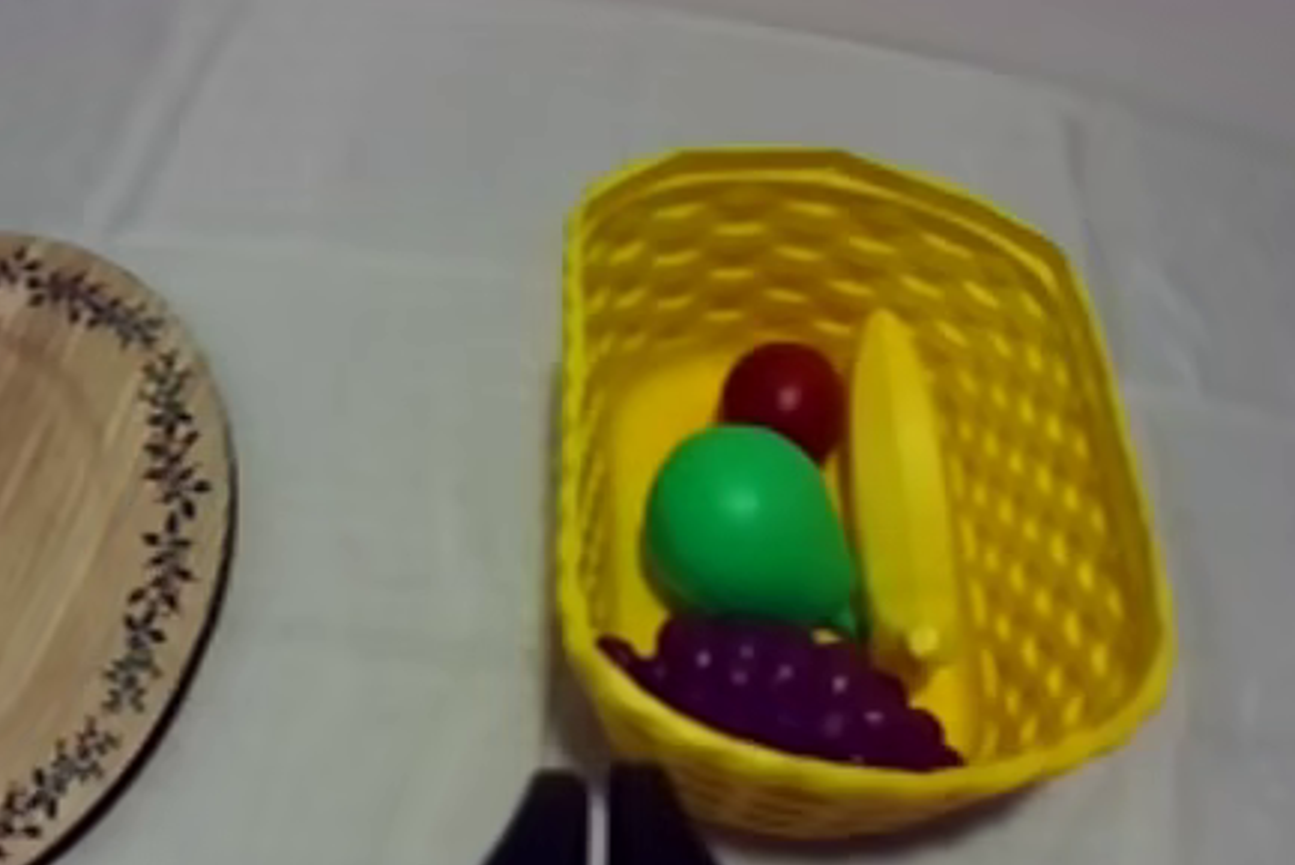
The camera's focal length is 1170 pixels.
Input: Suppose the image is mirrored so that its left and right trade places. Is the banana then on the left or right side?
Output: left
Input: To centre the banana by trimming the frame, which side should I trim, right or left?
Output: left
